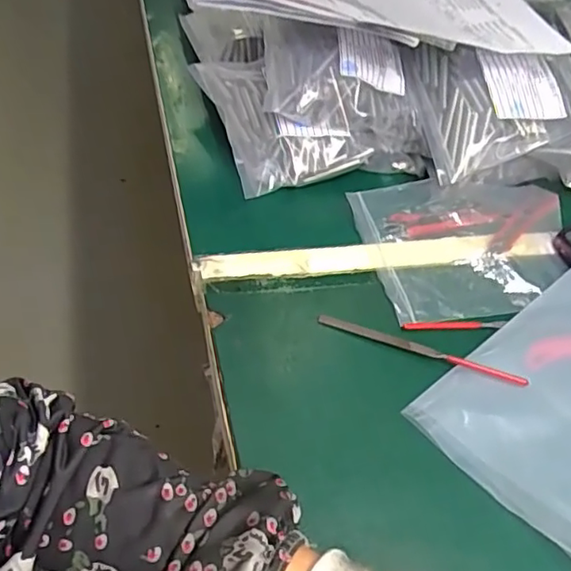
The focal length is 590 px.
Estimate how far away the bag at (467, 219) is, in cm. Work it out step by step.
Endpoints: (355, 227), (561, 227)
Physical size ~ 18.2 cm
Size in the image = 561 - 355 = 206 px
Distance = focal length * physical size / size in the image = 590 * 18.2 / 206 = 52.1 cm
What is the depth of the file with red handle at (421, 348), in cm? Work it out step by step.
Endpoints: (317, 318), (528, 384)
Physical size ~ 16.5 cm
Size in the image = sqrt((528 - 317)**2 + (384 - 318)**2) = 221 px
Distance = focal length * physical size / size in the image = 590 * 16.5 / 221 = 44.0 cm
